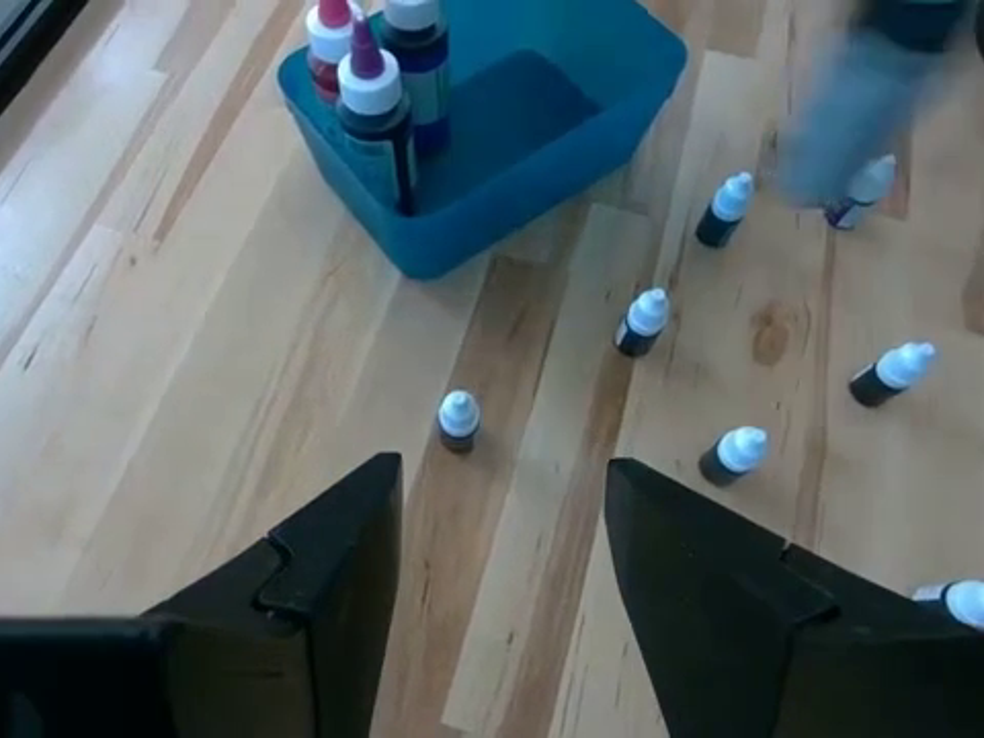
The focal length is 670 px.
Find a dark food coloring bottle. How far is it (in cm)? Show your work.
Location: (898, 370)
Edges: (856, 397), (933, 346)
Apparent span = √((933 - 856)² + (397 - 346)²) = 92 px
Physical span ≈ 4.3 cm
Distance = focal length × physical span / apparent span = 670 × 4.3 / 92 = 31.3 cm
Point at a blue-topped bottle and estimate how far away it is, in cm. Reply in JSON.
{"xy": [402, 37], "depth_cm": 32.5}
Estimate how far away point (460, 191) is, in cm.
37.9
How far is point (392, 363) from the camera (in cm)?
33.9
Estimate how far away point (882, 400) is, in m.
0.326
